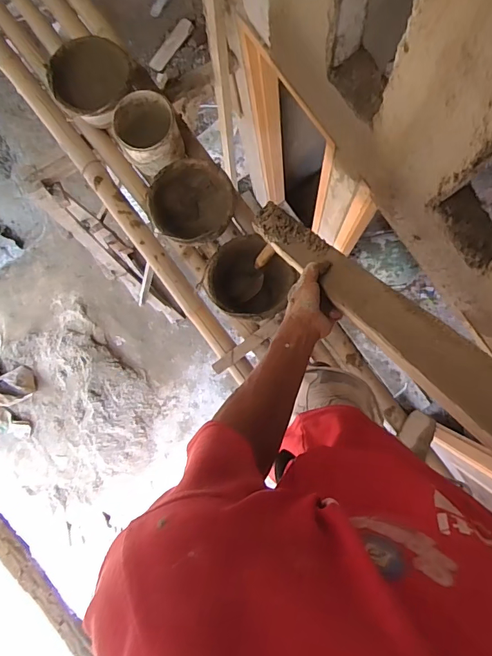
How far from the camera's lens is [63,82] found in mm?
1369

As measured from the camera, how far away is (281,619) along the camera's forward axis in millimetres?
168

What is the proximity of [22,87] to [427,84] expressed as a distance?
143.0cm

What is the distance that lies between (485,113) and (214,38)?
3.446ft

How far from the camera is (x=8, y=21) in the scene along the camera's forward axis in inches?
63.42

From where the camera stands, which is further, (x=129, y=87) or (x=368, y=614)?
(x=129, y=87)

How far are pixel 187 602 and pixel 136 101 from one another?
1.422 meters

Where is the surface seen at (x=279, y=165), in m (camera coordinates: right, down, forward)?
(0.183, -0.898, 2.348)

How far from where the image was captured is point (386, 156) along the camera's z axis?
963 millimetres

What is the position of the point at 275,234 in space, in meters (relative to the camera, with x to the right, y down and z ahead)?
(0.052, -0.163, 0.745)

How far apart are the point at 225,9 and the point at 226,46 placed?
16.2 centimetres

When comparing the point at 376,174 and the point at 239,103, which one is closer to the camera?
the point at 376,174

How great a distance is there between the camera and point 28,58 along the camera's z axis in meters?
1.584

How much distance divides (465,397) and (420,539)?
0.183 meters

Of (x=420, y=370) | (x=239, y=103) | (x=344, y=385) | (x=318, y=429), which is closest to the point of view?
(x=420, y=370)

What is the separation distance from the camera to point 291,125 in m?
2.204

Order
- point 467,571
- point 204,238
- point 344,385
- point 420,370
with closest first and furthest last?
point 467,571
point 420,370
point 344,385
point 204,238

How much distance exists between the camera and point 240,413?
0.482 m

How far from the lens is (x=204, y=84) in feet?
5.126

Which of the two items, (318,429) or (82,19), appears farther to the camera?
(82,19)

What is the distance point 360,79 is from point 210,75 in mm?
786

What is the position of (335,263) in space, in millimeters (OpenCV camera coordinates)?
(129, -93, 610)

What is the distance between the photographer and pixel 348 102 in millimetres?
986
